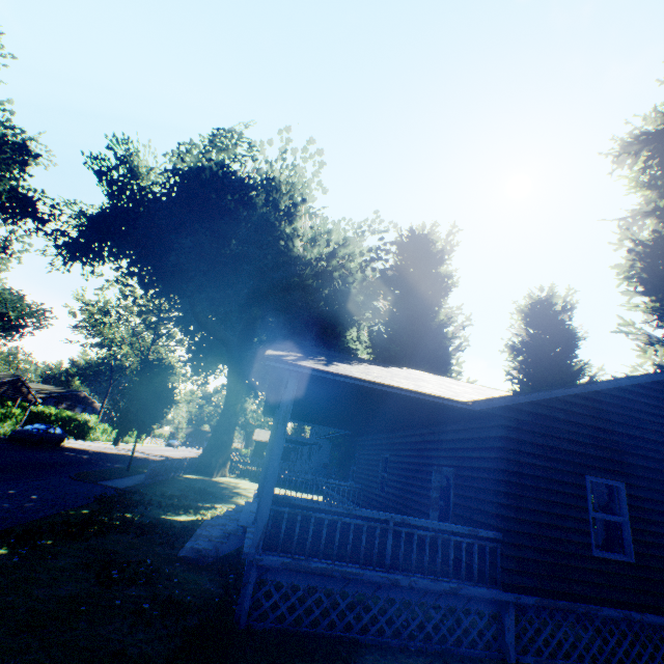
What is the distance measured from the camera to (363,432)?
54.0ft

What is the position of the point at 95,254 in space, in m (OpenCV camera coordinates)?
(-18.24, -5.97, 25.66)

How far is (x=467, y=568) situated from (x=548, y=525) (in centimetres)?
208

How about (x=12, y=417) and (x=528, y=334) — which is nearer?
(x=528, y=334)

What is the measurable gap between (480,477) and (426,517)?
2.91 m

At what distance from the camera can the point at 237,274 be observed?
23219mm

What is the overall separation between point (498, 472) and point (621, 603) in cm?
339

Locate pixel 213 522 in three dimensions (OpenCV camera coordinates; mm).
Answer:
(-3841, 6155, 10734)

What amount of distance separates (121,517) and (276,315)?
20862 millimetres

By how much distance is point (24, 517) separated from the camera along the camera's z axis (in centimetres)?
897

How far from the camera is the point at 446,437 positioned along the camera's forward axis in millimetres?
9867

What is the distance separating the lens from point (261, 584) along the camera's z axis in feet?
24.7

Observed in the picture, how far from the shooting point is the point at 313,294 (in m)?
25.0

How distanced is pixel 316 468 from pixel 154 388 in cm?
2190

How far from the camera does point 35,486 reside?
496 inches

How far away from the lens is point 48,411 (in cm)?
4419

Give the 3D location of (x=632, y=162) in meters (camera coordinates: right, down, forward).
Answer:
(17.29, -9.76, 19.11)

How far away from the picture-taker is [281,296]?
25.4 m

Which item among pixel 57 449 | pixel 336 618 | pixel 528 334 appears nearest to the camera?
pixel 336 618

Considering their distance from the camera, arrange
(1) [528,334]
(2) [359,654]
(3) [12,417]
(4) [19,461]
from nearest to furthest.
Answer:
(2) [359,654] → (4) [19,461] → (1) [528,334] → (3) [12,417]

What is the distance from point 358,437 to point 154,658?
15327 mm

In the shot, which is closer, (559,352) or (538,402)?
(538,402)

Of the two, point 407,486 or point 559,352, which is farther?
point 559,352
